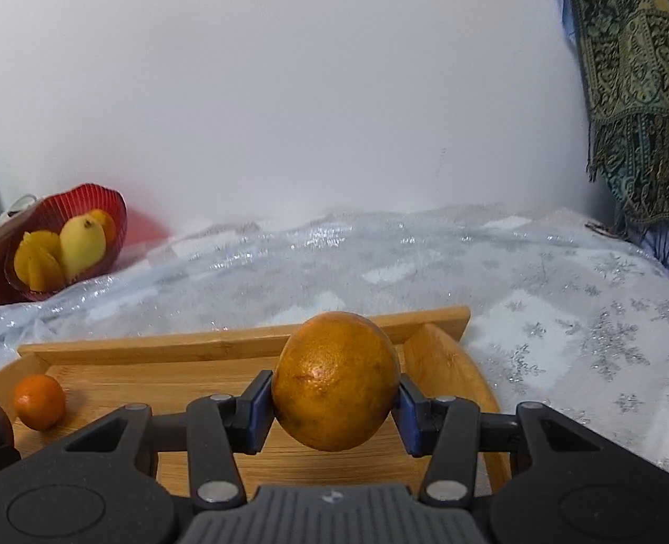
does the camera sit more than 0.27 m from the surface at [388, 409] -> No.
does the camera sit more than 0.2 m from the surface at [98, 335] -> Yes.
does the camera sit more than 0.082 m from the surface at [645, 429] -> Yes.
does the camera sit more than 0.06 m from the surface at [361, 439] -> Yes.
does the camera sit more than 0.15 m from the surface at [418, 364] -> Yes.
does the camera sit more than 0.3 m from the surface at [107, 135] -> Yes.
